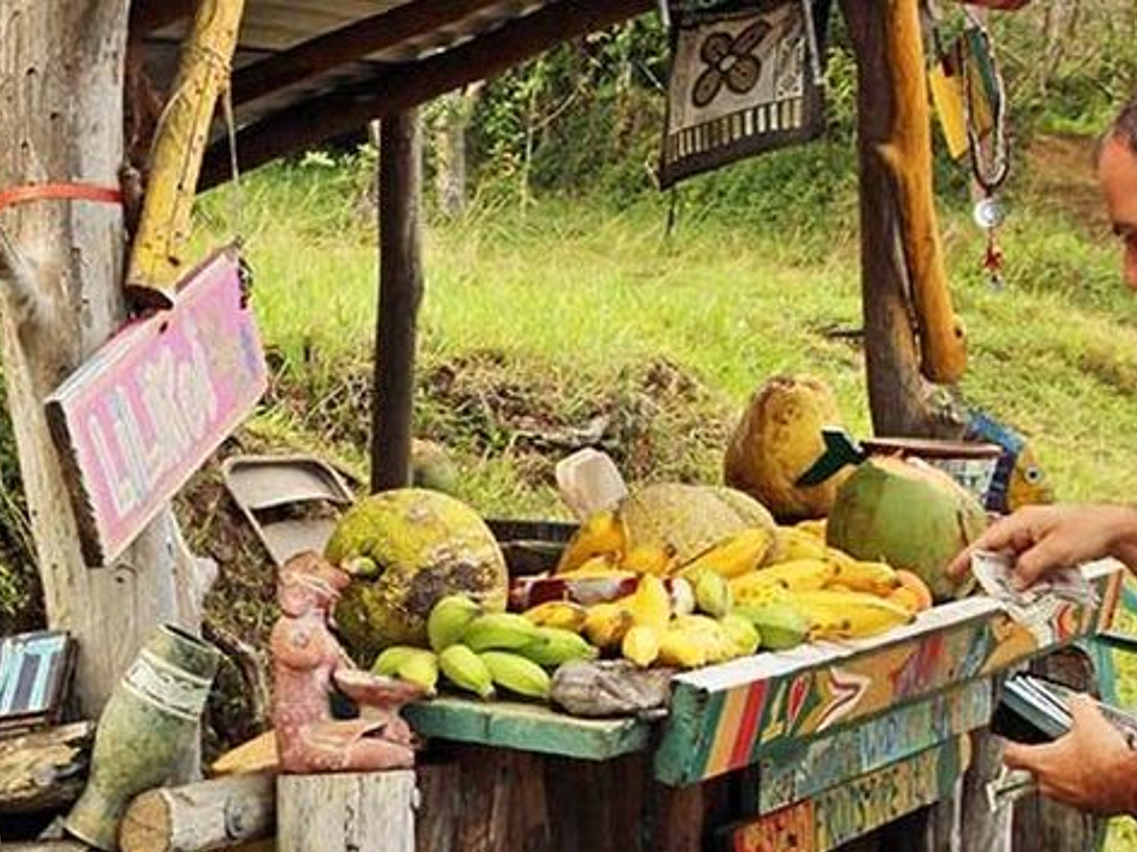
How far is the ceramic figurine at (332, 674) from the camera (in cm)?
295.1
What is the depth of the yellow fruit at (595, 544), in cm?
399.2
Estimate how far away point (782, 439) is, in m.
4.707
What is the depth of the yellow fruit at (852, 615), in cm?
369.3
